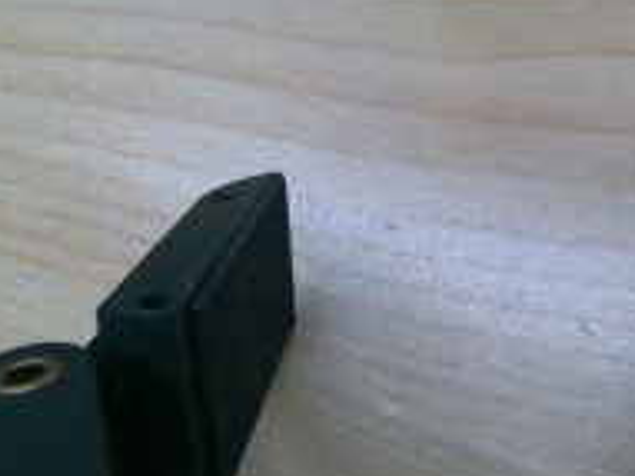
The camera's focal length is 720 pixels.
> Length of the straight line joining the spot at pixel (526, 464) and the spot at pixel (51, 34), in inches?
4.5in
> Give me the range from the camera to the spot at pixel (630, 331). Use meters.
0.102m
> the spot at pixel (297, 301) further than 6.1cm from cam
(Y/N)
Y
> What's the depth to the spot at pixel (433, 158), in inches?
4.7in
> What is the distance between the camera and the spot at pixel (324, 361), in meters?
0.108m
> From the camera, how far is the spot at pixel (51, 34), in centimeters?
14.3cm
